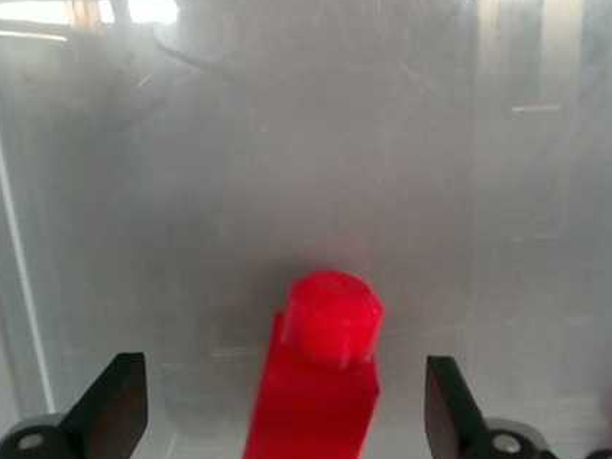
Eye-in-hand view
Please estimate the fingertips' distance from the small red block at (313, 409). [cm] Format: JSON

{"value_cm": 2.2}

